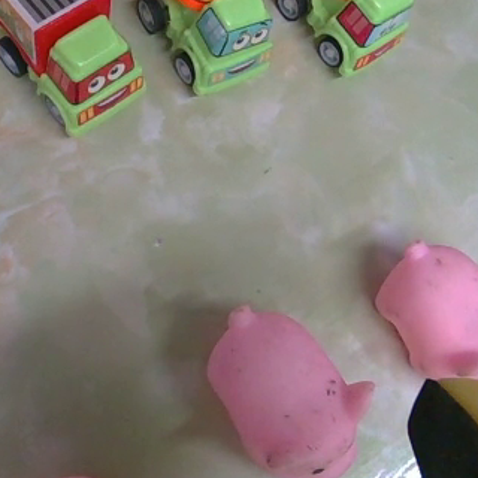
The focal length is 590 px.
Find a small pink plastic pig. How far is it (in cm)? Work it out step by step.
Pixel: (289, 402)
Edges: (217, 344), (354, 455)
Size in pixels = sqrt((354 - 217)^2 + (455 - 344)^2) = 176 px
Real size ≈ 4.3 cm
Distance from the camera = focal length * real size / size in pixels = 590 * 4.3 / 176 = 14.4 cm
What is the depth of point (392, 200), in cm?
19.4
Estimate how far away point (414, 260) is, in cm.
16.4
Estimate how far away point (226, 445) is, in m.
0.161
